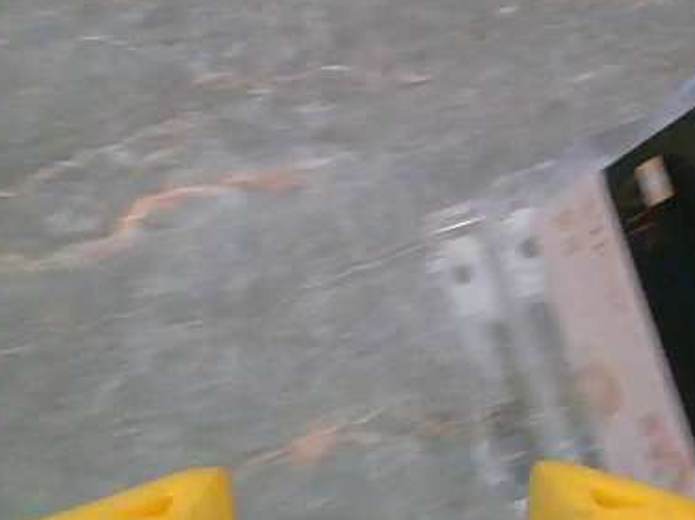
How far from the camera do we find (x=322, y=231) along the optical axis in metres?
0.28

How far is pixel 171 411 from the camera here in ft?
0.93

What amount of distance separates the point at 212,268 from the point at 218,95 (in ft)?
0.23

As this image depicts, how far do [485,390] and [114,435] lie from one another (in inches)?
5.65

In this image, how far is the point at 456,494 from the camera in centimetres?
25.5

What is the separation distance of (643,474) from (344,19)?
0.19m

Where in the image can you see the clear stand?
[515, 285]

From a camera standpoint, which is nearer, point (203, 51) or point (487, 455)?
point (487, 455)

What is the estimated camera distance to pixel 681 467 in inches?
7.46

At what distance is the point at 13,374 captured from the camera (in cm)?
29.9

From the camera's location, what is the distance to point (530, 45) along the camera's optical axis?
263 mm

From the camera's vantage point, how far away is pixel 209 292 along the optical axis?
11.15 inches

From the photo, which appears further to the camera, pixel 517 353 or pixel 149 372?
pixel 149 372

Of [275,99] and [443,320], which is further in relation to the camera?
[275,99]

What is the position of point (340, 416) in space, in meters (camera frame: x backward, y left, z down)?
(-0.267, 0.002, 0.057)

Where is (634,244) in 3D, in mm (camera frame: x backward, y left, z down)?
(-190, -76, -4)

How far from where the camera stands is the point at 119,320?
0.29 m

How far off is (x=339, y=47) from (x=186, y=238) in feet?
0.31
